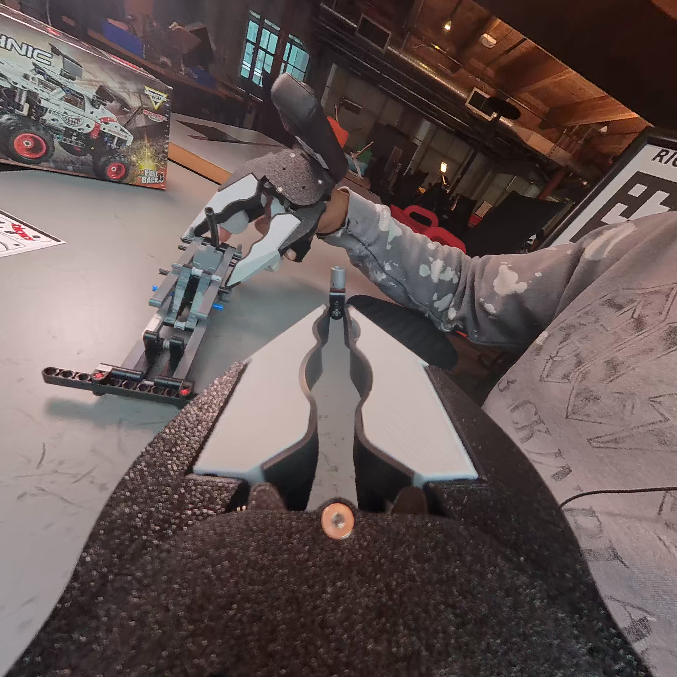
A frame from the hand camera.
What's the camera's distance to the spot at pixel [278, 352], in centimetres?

About 10.1 centimetres from the camera.

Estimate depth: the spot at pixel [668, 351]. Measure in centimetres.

It's roughly 19.7 centimetres from the lens.

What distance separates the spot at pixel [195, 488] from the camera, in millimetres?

61 millimetres, roughly.

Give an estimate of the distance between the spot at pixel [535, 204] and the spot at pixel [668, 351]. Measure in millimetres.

Estimated: 1065 millimetres.

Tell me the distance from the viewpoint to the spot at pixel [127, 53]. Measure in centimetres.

207.9 centimetres or so.

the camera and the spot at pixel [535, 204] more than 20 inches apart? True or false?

true

